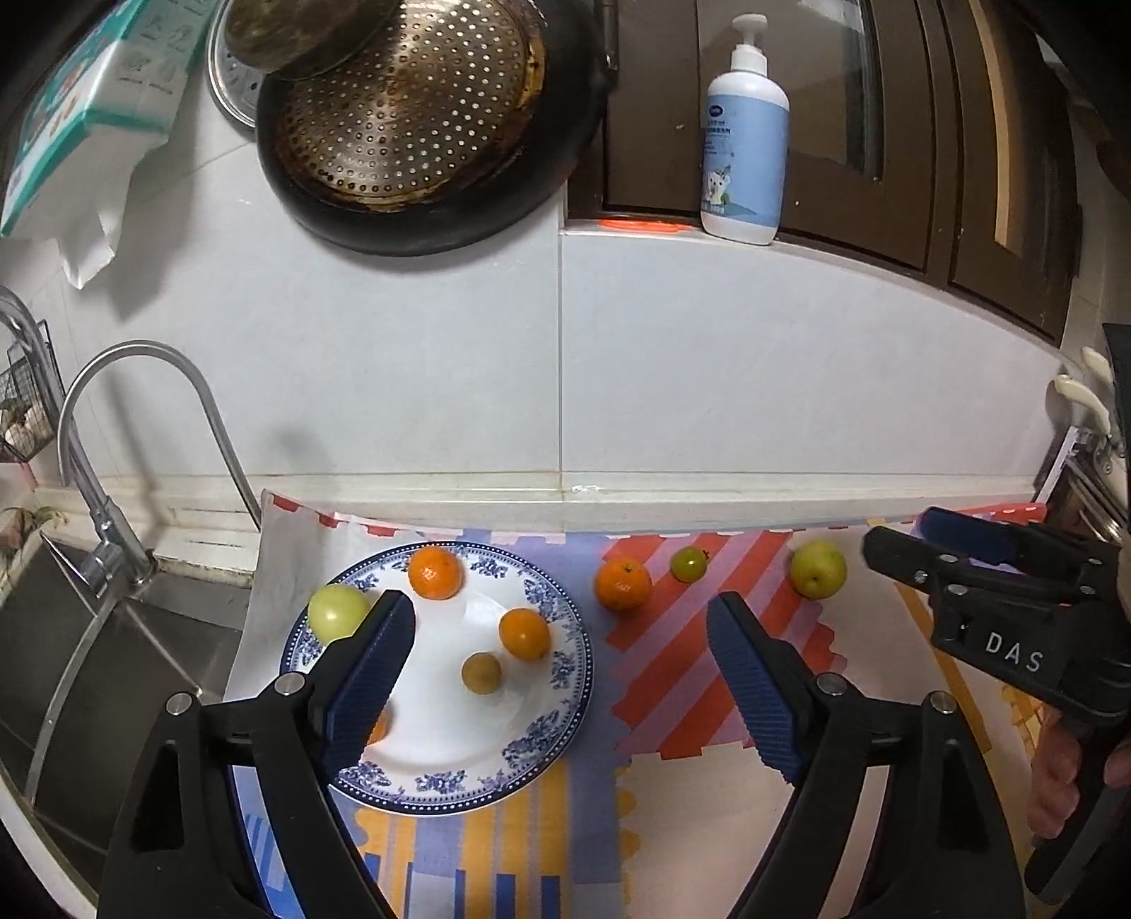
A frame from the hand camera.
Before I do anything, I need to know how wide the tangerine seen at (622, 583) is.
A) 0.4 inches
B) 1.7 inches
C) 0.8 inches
B)
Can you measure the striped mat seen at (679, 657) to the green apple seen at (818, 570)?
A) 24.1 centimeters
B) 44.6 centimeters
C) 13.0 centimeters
C)
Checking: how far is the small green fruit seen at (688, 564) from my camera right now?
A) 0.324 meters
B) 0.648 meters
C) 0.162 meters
A)
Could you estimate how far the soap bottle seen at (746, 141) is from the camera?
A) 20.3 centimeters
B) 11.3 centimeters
A)
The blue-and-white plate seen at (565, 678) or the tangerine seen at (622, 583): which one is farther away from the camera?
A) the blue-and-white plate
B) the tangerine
B)
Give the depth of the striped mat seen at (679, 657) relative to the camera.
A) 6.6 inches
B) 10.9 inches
B)
